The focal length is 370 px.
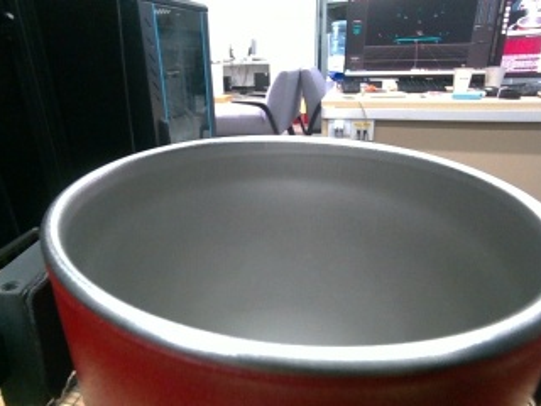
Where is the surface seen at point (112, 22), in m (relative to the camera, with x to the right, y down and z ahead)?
(-0.501, -0.571, 1.127)

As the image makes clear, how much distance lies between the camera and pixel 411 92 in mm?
1572

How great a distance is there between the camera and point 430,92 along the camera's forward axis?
1574 mm

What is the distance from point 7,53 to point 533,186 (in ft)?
6.242

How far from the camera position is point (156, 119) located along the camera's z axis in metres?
1.346

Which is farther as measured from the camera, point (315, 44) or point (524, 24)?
point (315, 44)

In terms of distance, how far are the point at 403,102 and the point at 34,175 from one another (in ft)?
4.608

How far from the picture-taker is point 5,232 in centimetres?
124.0

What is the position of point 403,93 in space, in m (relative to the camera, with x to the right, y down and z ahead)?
(0.534, -0.442, 1.522)

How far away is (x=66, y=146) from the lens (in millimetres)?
1322

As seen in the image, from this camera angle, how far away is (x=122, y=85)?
119.7cm

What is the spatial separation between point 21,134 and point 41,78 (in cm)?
21.2

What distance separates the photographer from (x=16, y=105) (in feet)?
3.913

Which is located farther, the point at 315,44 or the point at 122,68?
the point at 315,44

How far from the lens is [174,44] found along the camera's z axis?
151.3cm

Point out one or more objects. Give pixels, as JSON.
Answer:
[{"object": "mug", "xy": [311, 254]}]

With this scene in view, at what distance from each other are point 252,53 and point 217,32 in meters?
0.503

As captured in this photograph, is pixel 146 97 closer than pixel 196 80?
Yes
